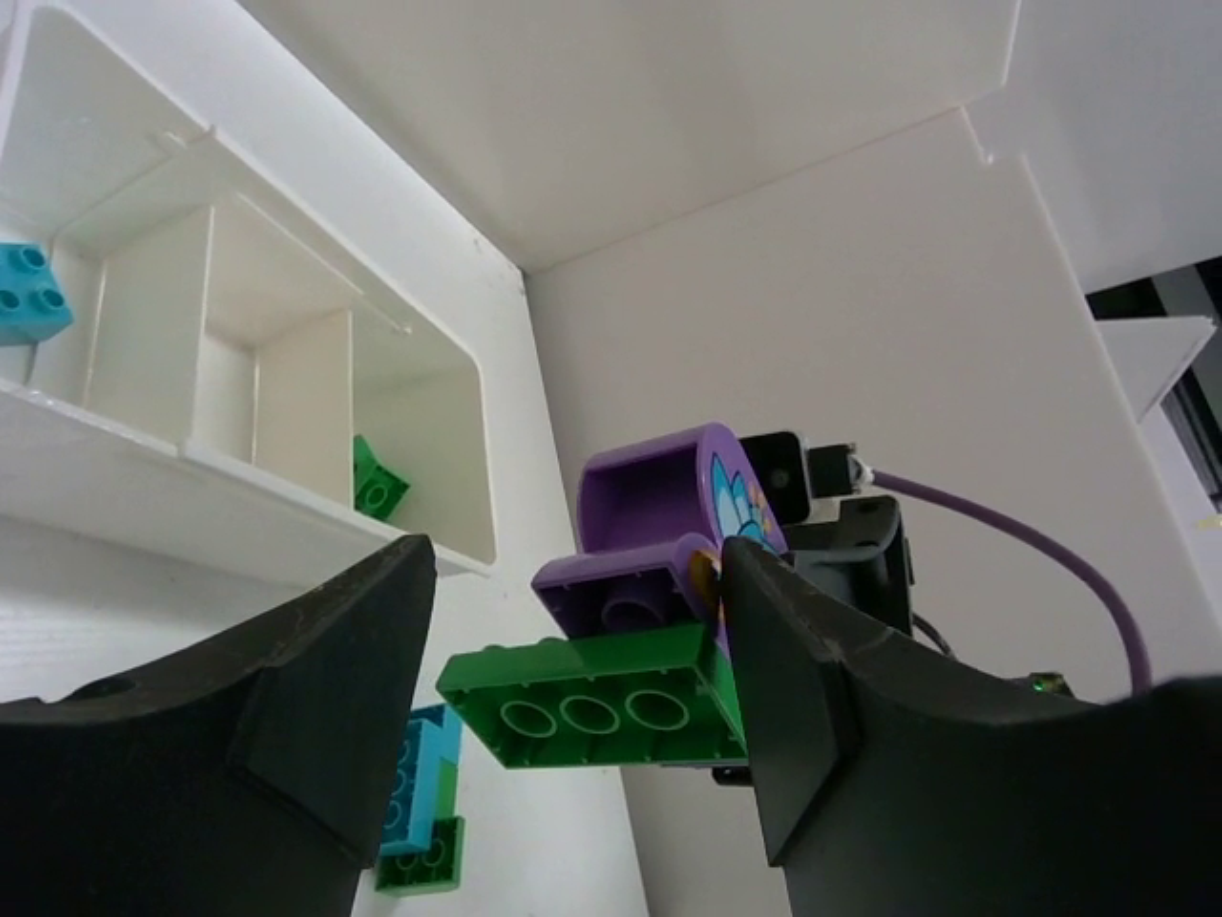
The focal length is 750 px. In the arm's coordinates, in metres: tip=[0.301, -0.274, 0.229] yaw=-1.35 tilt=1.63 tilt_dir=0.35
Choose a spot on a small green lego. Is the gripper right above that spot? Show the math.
Small green lego: pixel (379, 488)
Where the gripper would land: (585, 550)
Gap right in the image ≈ 0.104 m (as if seen from straight overhead; perspective puts the point's pixel left of the landing spot)
Gap up in the image ≈ 0.194 m
Image right, in the arm's axes = (cos(yaw), sin(yaw)) = (cos(-1.35), sin(-1.35)) = (0.219, -0.976)
Image up, in the arm's axes = (-sin(yaw), cos(yaw)) = (0.976, 0.219)
Move = gap right · image right + gap up · image up = 0.104 · (0.219, -0.976) + 0.194 · (0.976, 0.219) = (0.212, -0.059) m
Target = tip + move = (0.301, -0.274) + (0.212, -0.059) = (0.513, -0.333) m
Distance to move = √(0.212² + (-0.059)²) = 0.220 m
Lined up (within 0.02 m)? 0.220 ≥ 0.02, so no
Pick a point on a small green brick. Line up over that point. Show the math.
Small green brick: pixel (413, 874)
Where the gripper would land: (585, 550)
Gap right in the image ≈ 0.228 m (as if seen from straight overhead; perspective puts the point's pixel left of the landing spot)
Gap up in the image ≈ 0.039 m (as if seen from straight overhead; perspective puts the point's pixel below the landing spot)
Image right, in the arm's axes = (cos(yaw), sin(yaw)) = (cos(-1.35), sin(-1.35)) = (0.219, -0.976)
Image up, in the arm's axes = (-sin(yaw), cos(yaw)) = (0.976, 0.219)
Move = gap right · image right + gap up · image up = 0.228 · (0.219, -0.976) + 0.039 · (0.976, 0.219) = (0.088, -0.214) m
Target = tip + move = (0.301, -0.274) + (0.088, -0.214) = (0.389, -0.488) m
Distance to move = √(0.088² + (-0.214)²) = 0.231 m
Lined up to begin with (within 0.02 m)? 0.231 ≥ 0.02, so no
